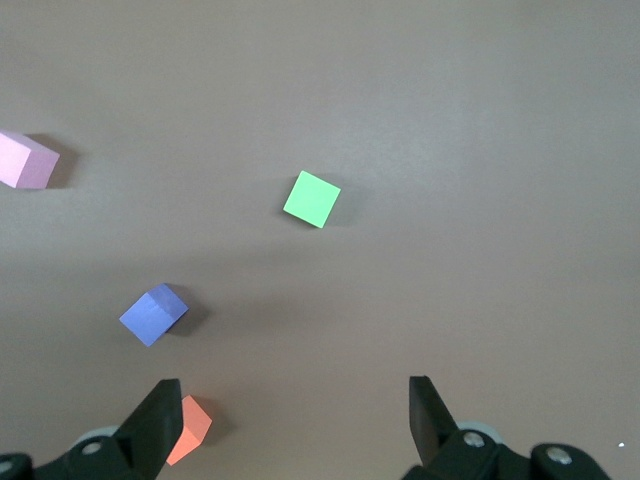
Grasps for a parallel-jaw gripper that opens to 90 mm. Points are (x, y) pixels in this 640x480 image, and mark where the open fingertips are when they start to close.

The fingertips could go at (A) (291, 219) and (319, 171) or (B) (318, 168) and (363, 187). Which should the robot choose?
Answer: A

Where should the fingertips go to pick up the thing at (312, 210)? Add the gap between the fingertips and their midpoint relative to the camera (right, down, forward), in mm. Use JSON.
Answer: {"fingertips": [[287, 187], [336, 211]], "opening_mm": 80, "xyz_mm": [-15, -61, 564]}

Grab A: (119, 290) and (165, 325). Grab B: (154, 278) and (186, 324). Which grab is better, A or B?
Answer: B

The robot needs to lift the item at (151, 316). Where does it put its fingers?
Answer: [[145, 286], [167, 340]]

